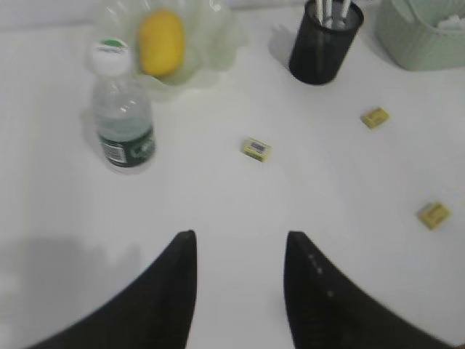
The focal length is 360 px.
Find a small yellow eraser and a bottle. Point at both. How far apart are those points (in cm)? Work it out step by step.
Small yellow eraser: at (434, 214), depth: about 43.5 cm
Bottle: at (121, 107), depth: about 34.2 cm
Gap across the image: about 36.8 cm
Depth gap = 43.5 - 34.2 = 9.3 cm
Distance = sqrt(gap across the image^2 + depth gap^2) = sqrt(36.8^2 + 9.3^2) = 38.0 cm
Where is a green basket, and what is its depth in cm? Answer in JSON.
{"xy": [418, 46], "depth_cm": 53.5}
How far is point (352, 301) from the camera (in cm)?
7.8
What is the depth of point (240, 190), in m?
0.438
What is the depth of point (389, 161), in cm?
48.3
